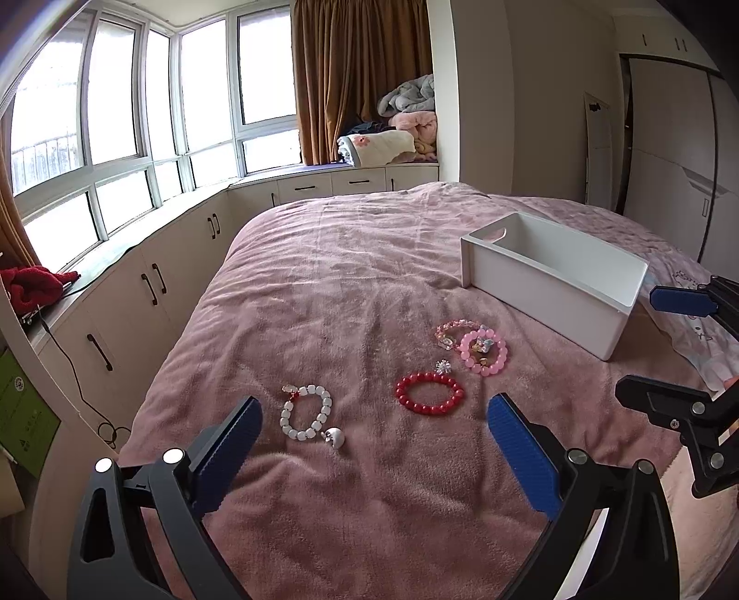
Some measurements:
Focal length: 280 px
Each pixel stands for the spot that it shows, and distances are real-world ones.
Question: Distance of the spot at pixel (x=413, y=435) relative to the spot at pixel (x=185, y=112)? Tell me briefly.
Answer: Straight line: 2.91 meters.

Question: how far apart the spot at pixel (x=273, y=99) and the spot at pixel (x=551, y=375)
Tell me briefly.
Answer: Close to 2.60 meters.

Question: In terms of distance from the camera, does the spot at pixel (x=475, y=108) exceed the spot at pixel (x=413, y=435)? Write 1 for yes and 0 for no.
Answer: 1

